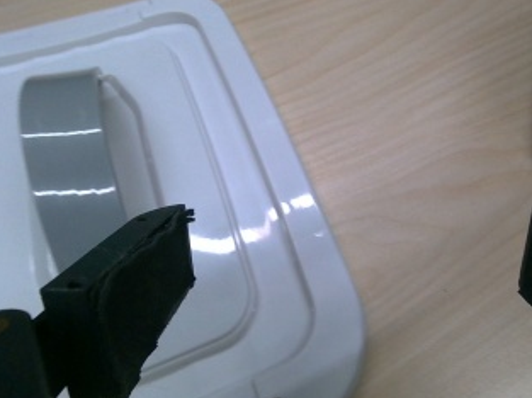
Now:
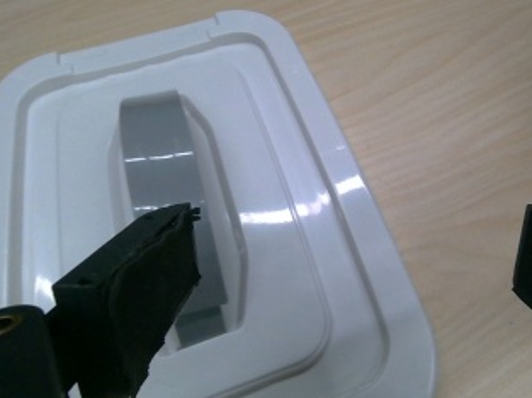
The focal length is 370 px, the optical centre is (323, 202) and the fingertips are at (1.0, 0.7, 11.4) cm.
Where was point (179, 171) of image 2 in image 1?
[87, 149]
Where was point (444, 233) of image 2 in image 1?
[379, 205]
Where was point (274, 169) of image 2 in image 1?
[204, 147]
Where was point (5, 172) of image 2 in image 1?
out of view
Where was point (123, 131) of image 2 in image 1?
[23, 106]
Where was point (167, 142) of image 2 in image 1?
[72, 117]
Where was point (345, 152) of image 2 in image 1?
[278, 127]
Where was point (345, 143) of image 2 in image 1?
[279, 120]
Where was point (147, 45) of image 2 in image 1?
[74, 26]
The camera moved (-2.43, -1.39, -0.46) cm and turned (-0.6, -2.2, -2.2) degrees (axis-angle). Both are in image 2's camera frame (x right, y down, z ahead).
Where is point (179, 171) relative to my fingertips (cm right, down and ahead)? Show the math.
In image 1: (87, 149)
Lens distortion: small
Corrected for the turn = (87, 149) rotated by (0.6, 2.2, 2.2) degrees = (108, 138)
Shift in x = 108 - 179 = -71 px
Pixels from centre = 108 - 323 = -215 px
Depth = (focal length · move right - pixels from centre · move ahead) / shift = (370 · (-2.43) - (-215) · (-0.46)) / (-71) = (-899.1 - 98.9) / (-71) = -998 / (-71) = 14.1 cm
Right of the camera = (x - centre x) · depth / focal length = (179 - 323) · 14.1 / 370 = -5.5 cm
Down from the camera = (y - centre y) · depth / focal length = (171 - 202) · 14.1 / 370 = -1.2 cm
Offset = (right, down, depth) - fingertips = (-5.5, -1.2, 14.1) - (1.0, 0.7, 11.4) = (-6.5, -1.9, 2.7) cm
If I closed now, would that point be between the fingertips? no
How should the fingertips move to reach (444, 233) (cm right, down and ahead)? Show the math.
In image 1: (379, 205)
Lens distortion: small
Corrected for the turn = (379, 205) rotated by (0.6, 2.2, 2.2) degrees = (394, 204)
Shift in x = 394 - 444 = -50 px
Pixels from centre = 394 - 323 = 71 px
Depth = (focal length · move right - pixels from centre · move ahead) / shift = (370 · (-2.43) - 71 · (-0.46)) / (-50) = (-899.1 - (-32.66)) / (-50) = -866.44 / (-50) = 17.3 cm
Right of the camera = (x - centre x) · depth / focal length = (444 - 323) · 17.3 / 370 = 5.7 cm
Down from the camera = (y - centre y) · depth / focal length = (233 - 202) · 17.3 / 370 = 1.4 cm
Offset = (right, down, depth) - fingertips = (5.7, 1.4, 17.3) - (1.0, 0.7, 11.4) = (4.7, 0.7, 5.9) cm
If I closed now, would that point be between the fingertips? no
